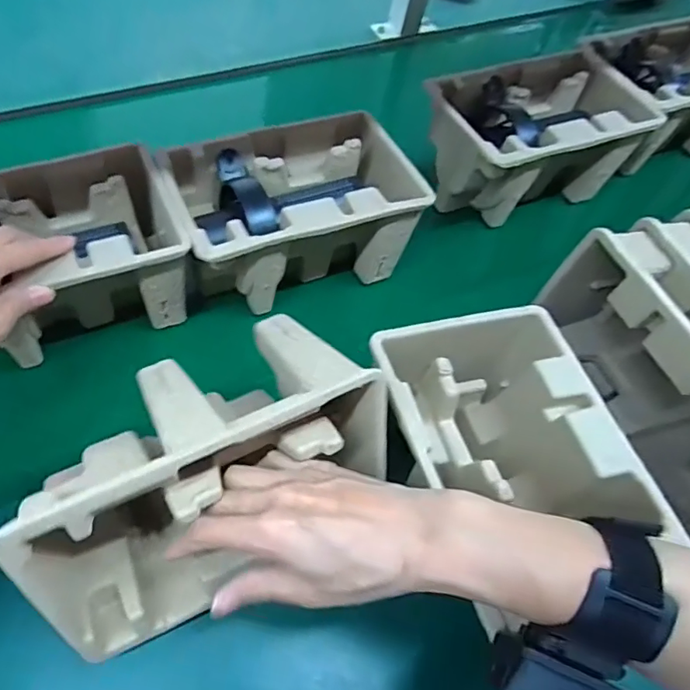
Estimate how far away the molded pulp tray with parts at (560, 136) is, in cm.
59.3
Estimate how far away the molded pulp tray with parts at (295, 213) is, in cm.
51.8
